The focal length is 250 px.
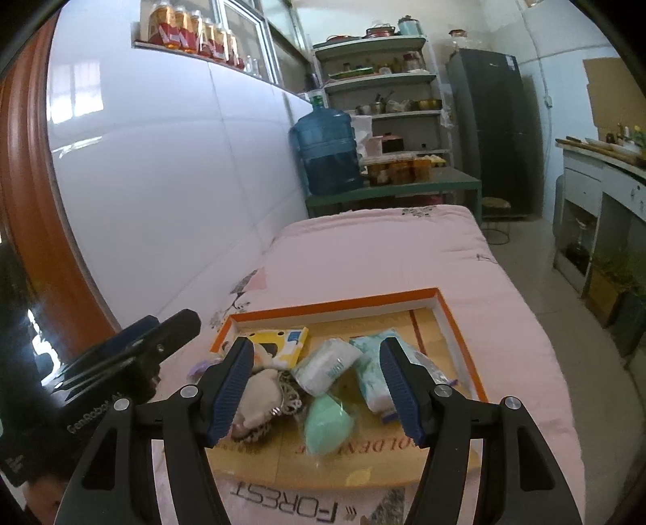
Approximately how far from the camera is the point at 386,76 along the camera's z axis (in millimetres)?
1490

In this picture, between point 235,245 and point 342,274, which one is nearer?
point 342,274

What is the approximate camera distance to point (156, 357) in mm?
109

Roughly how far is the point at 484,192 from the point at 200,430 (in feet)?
7.190

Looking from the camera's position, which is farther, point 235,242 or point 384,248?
point 235,242

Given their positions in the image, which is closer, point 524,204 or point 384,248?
point 384,248

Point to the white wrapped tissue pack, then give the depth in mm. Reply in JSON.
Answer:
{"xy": [327, 365], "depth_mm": 191}

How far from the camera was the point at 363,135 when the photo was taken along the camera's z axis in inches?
50.07

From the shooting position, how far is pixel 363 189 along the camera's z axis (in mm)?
1044

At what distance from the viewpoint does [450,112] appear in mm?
1487

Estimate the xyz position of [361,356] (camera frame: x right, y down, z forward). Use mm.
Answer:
(36, 68, 203)

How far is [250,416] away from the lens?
0.599 ft

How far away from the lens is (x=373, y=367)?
7.46 inches

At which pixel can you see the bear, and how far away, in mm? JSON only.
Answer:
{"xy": [259, 389], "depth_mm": 196}

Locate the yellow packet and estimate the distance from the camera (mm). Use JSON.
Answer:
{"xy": [283, 343], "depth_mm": 297}

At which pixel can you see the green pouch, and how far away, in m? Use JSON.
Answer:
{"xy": [327, 425], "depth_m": 0.174}

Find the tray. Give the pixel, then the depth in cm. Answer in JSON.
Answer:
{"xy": [456, 324], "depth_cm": 23.9}

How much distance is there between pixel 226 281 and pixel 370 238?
0.331 meters

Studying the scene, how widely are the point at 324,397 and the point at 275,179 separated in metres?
0.768

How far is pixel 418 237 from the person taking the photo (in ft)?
1.642

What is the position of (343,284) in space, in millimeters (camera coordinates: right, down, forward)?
(42, 14, 420)

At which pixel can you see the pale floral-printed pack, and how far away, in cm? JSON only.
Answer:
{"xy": [370, 375], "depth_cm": 18.4}

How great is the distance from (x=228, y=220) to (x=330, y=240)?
0.805 feet
